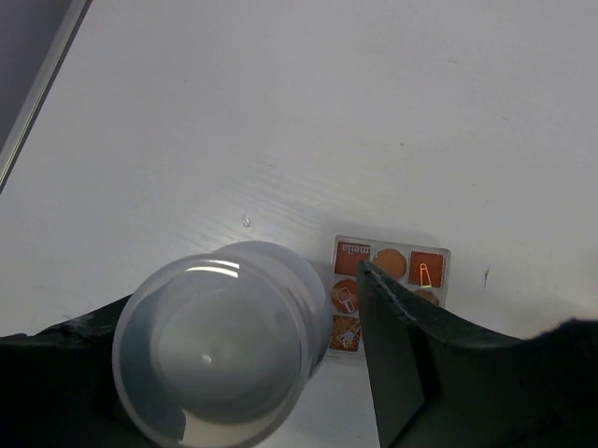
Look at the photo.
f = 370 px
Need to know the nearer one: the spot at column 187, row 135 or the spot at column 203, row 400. The spot at column 203, row 400.
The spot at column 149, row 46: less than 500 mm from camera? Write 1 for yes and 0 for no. 1
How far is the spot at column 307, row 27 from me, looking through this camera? 236 mm.
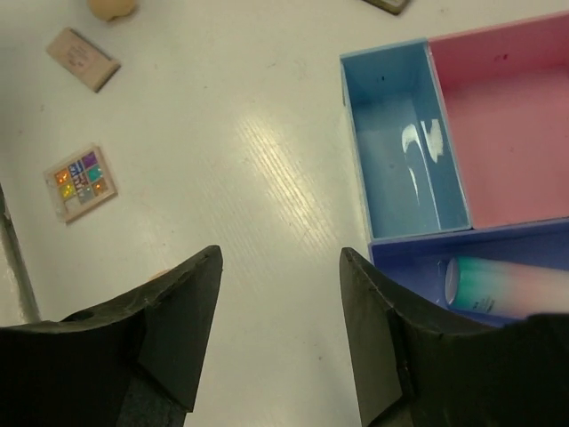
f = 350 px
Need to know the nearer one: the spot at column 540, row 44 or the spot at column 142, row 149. The spot at column 540, row 44.
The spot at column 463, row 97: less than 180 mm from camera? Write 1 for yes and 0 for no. 0
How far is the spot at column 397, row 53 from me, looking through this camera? 304 mm.
